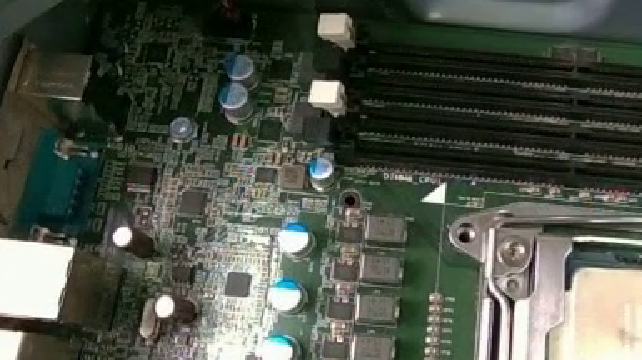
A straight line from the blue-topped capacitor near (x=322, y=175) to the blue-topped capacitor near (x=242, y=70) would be 4 cm long.
